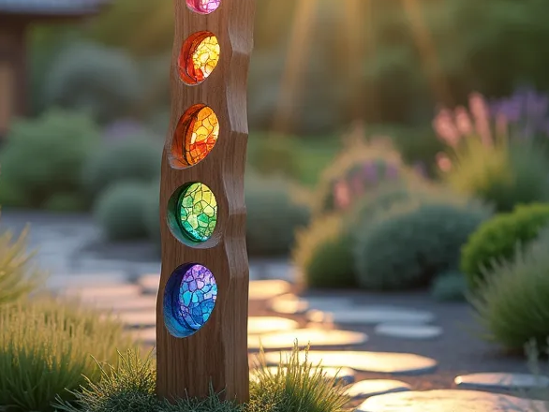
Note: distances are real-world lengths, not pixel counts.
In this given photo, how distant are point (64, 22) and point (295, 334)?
1605 cm

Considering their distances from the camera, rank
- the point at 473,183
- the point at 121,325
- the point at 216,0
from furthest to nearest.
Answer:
the point at 473,183
the point at 121,325
the point at 216,0

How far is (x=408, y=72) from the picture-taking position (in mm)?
30531

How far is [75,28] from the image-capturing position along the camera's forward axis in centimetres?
3617

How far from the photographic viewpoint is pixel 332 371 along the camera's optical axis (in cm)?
472

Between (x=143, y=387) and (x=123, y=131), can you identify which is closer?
(x=143, y=387)

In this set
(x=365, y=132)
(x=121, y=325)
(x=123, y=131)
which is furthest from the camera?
(x=365, y=132)

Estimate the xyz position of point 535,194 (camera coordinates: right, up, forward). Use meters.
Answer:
(2.26, 0.11, 9.35)

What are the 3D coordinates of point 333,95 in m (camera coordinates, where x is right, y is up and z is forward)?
(1.74, 3.29, 31.50)

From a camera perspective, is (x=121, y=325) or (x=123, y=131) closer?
(x=121, y=325)

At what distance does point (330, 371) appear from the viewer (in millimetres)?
4724

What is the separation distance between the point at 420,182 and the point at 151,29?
26.8 m

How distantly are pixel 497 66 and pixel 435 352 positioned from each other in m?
23.2

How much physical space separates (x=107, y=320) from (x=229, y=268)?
1195 millimetres

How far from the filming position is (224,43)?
137 inches

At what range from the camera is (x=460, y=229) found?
762 centimetres

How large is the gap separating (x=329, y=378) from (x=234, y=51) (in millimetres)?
1472

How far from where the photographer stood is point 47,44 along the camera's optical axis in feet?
118

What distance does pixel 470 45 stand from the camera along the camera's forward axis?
2664 centimetres

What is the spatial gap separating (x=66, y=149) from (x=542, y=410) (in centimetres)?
1300

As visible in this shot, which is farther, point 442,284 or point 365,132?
point 365,132

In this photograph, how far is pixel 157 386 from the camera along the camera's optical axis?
361 cm

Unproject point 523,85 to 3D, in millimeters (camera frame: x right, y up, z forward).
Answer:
(6199, 3017, 26726)
